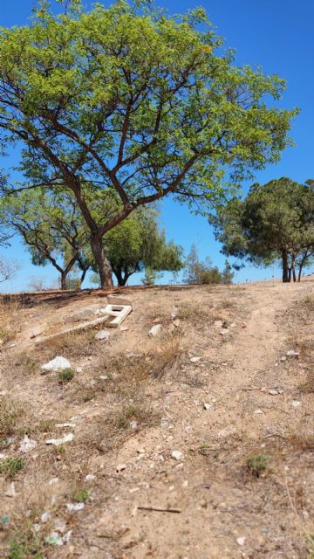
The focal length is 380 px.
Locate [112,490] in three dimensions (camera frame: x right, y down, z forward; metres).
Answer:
(-0.47, 2.19, 3.96)

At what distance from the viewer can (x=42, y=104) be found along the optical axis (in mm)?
10641

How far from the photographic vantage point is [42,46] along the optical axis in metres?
10.8

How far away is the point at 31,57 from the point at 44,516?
431 inches

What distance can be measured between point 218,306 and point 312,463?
4718mm

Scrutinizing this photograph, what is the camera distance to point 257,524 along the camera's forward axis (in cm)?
331

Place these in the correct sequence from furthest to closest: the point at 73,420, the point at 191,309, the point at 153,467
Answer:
the point at 191,309, the point at 73,420, the point at 153,467

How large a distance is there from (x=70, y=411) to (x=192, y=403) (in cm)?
178

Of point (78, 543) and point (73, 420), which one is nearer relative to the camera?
point (78, 543)

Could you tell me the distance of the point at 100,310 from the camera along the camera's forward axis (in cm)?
891

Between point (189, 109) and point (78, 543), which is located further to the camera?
point (189, 109)

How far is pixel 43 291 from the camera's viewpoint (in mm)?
17328

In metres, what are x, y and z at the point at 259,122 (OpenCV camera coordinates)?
(3.12, -4.77, 11.59)

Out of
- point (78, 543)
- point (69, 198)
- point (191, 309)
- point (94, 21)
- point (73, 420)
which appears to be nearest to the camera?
point (78, 543)

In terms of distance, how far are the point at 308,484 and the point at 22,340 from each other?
6.52 meters

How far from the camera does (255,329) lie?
7.19 metres

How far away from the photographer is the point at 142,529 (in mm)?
3400

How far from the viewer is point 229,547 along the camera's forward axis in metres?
3.12

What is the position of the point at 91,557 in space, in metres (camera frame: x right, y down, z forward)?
(-0.55, 2.33, 3.19)

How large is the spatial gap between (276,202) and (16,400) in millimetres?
19578

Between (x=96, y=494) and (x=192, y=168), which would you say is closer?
(x=96, y=494)

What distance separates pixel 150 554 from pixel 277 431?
6.81 ft

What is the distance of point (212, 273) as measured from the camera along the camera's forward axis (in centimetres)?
1894
